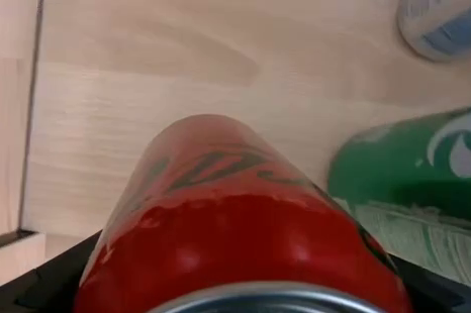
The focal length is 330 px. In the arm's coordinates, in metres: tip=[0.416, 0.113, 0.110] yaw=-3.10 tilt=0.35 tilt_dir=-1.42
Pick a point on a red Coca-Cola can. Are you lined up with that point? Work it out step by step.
Red Coca-Cola can: at (238, 274)
Spot straight below the gripper: (221, 239)
Offset right in the image ≈ 0.000 m
Offset up in the image ≈ 0.004 m
Image right, in the arm's axes = (cos(yaw), sin(yaw)) = (cos(-3.10), sin(-3.10)) = (-0.999, -0.042)
Image up, in the arm's axes = (-sin(yaw), cos(yaw)) = (0.042, -0.999)
Move = offset right × image right + offset up × image up = 0.000 × (-0.999, -0.042) + 0.004 × (0.042, -0.999) = (0.000, -0.004) m
New position = tip + move = (0.416, 0.113) + (0.000, -0.004) = (0.416, 0.109) m
Length of the move = √(0.000² + (-0.004)²) = 0.004 m
Lined up (within 0.02 m)? 0.004 < 0.02, so yes
